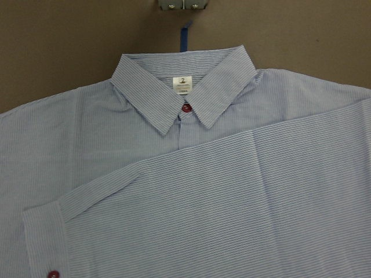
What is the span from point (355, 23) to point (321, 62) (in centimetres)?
7.9

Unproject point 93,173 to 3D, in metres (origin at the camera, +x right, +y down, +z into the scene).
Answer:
(-0.117, 0.045, 0.338)

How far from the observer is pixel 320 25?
374 mm

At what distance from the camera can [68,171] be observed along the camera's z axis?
0.339 metres

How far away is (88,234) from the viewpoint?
1.051 ft

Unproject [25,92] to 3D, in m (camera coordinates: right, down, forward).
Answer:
(-0.218, -0.062, 0.364)

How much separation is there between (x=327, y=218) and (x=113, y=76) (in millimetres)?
323

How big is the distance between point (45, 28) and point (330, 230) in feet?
1.522

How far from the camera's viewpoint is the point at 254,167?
0.335 meters

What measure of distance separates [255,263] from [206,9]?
342 millimetres

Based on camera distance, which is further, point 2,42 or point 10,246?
point 2,42

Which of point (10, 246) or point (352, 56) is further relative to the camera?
point (352, 56)

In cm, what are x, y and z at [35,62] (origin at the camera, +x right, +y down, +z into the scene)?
(-21.0, -10.6, 37.4)

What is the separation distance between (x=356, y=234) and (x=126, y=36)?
0.389 metres

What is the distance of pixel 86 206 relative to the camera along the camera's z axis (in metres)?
0.329

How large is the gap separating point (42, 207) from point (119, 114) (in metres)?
0.148

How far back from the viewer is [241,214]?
1.059ft

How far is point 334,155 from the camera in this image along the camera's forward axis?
0.335 meters

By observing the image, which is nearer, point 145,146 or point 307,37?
point 145,146

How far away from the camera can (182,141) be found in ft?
1.130

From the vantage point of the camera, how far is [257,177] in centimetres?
33.2
